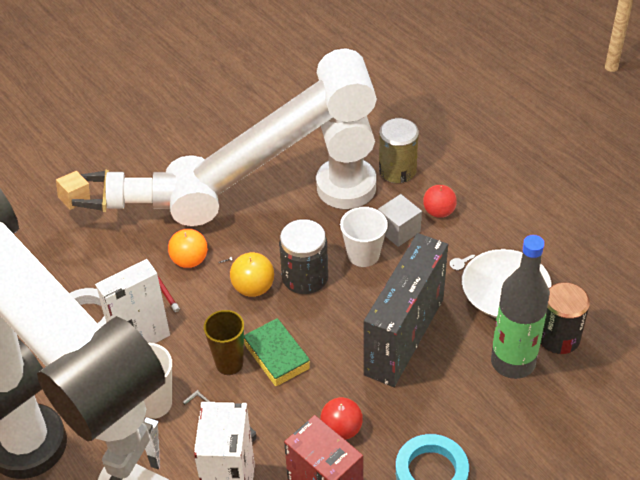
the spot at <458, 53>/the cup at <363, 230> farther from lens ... the spot at <458, 53>
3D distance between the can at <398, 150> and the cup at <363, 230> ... 0.17 meters
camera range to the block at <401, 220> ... 2.03 meters
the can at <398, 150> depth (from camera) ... 2.11 meters
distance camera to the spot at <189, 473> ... 1.76 meters
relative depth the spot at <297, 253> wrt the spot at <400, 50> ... -0.53 meters
